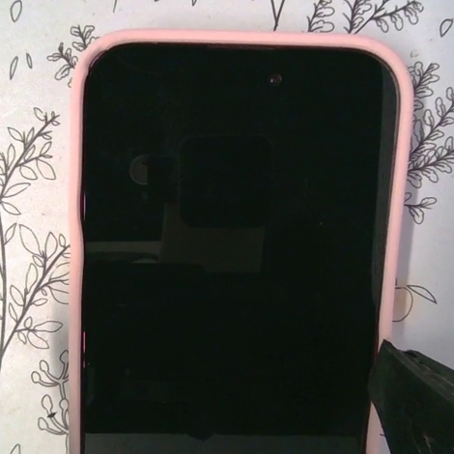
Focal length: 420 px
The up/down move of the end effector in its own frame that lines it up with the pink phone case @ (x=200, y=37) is 0.071 m up.
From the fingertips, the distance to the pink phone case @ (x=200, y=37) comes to 0.077 m.
